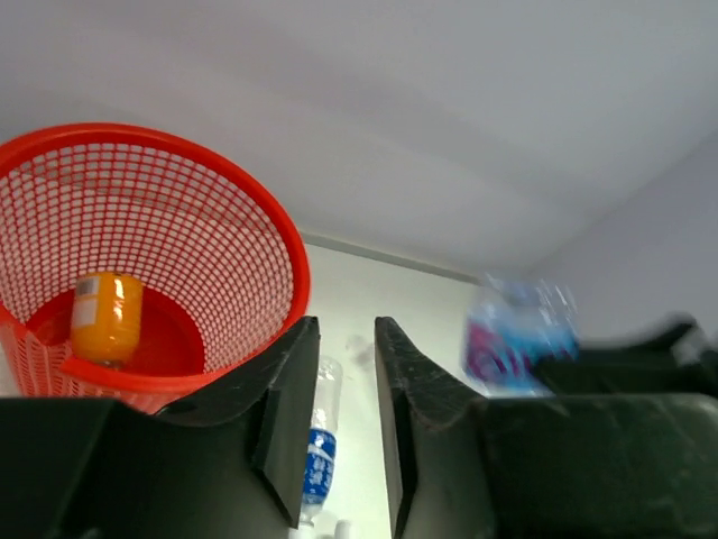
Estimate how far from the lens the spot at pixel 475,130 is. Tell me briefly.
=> Seen from the camera, the spot at pixel 475,130 lies at a depth of 26.2 in.
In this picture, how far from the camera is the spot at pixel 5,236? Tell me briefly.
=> The spot at pixel 5,236 sits 13.1 in from the camera.
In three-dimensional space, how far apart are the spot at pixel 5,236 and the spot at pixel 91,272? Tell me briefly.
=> Between the spot at pixel 5,236 and the spot at pixel 91,272, the distance is 5.1 in.
